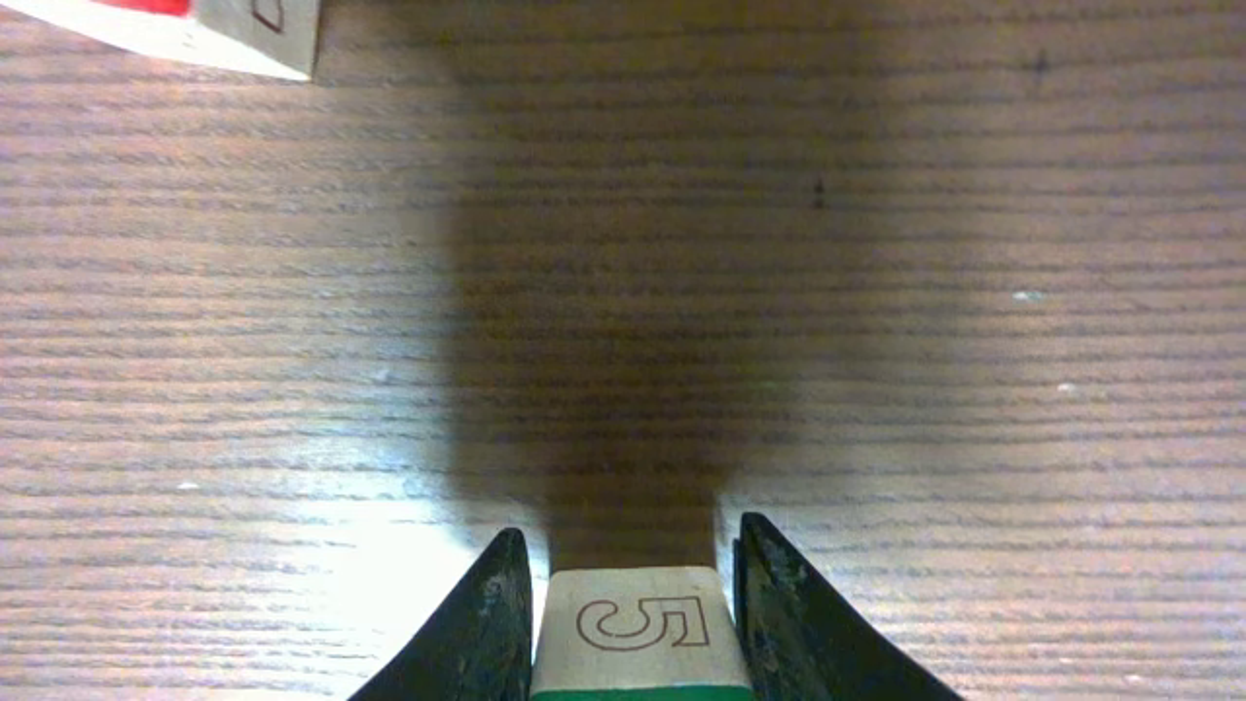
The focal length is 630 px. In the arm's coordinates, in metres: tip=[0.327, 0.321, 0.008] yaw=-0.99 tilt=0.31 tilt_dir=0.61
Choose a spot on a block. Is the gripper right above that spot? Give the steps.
Block: at (637, 643)
Where the gripper would land: (615, 579)
Gap right in the image ≈ 0.003 m
Gap up in the image ≈ -0.001 m
Image right, in the arm's axes = (cos(yaw), sin(yaw)) = (cos(-0.99), sin(-0.99)) = (0.549, -0.836)
Image up, in the arm's axes = (-sin(yaw), cos(yaw)) = (0.836, 0.549)
Move = gap right · image right + gap up · image up = 0.003 · (0.549, -0.836) + (-0.001) · (0.836, 0.549) = (0.001, -0.003) m
New position = tip + move = (0.327, 0.321) + (0.001, -0.003) = (0.328, 0.318) m
Length of the move = √(0.001² + (-0.003)²) = 0.003 m
Lined up (within 0.02 m)? 0.003 < 0.02, so yes
